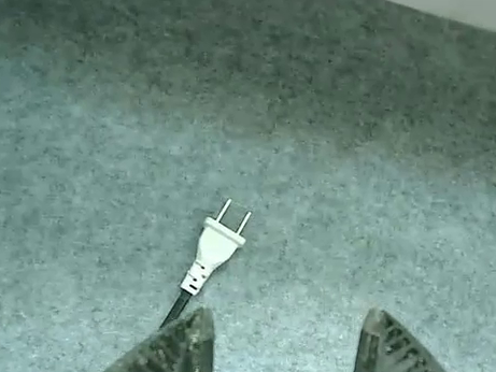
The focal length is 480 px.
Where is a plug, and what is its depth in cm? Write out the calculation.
Location: (218, 241)
Opposite edges: (200, 236), (226, 260)
Span in the image = √((226 - 200)² + (260 - 236)²) = 35 px
Physical span ≈ 1.8 cm
Distance = focal length × physical span / span in the image = 480 × 1.8 / 35 = 24.7 cm
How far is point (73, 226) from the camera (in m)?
0.24
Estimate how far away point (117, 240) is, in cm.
24.8
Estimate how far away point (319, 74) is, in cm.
29.8
